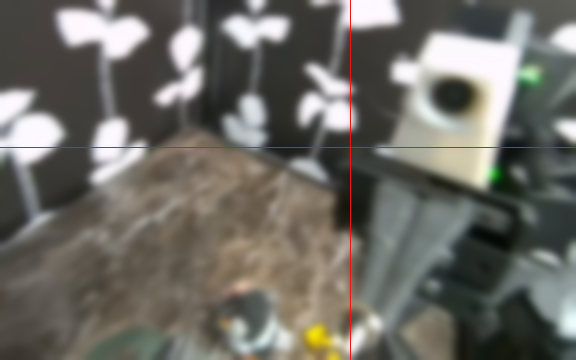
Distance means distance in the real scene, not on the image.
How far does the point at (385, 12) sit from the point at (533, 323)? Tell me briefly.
Roughly 54.5 cm.
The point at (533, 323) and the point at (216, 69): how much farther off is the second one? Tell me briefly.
Estimated 41.4 cm.
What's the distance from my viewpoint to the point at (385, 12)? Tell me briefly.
62.5 cm.
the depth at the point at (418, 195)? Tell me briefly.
Depth: 16.2 cm.
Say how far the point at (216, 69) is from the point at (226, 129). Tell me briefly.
~16.8 cm
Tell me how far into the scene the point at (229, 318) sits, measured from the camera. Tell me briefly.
It's 41.4 cm away.
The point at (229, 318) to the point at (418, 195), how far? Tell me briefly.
Just about 33.0 cm.
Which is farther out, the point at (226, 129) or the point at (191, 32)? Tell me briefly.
The point at (226, 129), by depth.
